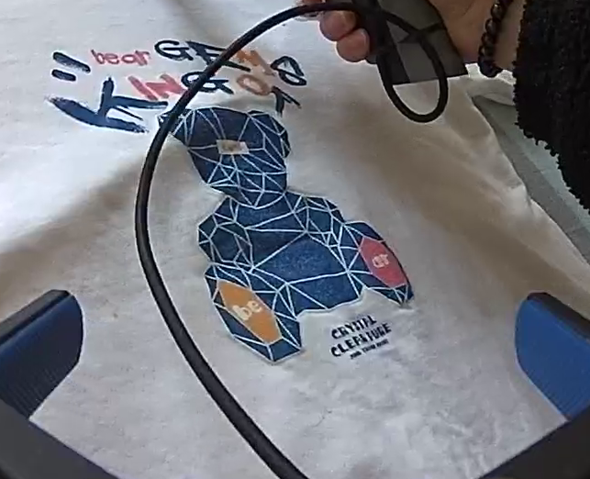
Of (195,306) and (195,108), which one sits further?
(195,108)

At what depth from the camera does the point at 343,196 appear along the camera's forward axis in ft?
1.05

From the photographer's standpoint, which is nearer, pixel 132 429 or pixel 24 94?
pixel 132 429

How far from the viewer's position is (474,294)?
32.8 centimetres

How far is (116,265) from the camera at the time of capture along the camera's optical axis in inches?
9.07

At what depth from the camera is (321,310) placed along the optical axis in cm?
26.6

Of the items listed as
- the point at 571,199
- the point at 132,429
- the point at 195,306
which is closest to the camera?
the point at 132,429

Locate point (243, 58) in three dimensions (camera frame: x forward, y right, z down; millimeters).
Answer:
(352, -27, -95)

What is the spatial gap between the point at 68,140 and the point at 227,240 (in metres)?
0.07

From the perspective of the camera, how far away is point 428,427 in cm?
25.4

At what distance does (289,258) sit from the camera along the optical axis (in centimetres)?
28.0

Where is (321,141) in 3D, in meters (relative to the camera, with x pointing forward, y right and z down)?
(0.338, 0.013, -0.048)

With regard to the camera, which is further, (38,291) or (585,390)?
(38,291)

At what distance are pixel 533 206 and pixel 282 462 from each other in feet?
0.89

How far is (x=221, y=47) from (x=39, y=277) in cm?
18.7

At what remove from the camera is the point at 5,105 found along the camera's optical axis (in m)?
0.25

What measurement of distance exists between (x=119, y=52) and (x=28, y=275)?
0.14 metres

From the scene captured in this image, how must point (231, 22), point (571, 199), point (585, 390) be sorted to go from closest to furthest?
point (585, 390) < point (231, 22) < point (571, 199)

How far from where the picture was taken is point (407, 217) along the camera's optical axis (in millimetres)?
338

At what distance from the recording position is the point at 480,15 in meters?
0.32

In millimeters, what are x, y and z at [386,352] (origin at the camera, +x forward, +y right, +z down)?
(270, 36, 46)

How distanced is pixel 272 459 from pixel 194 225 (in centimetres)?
9.7
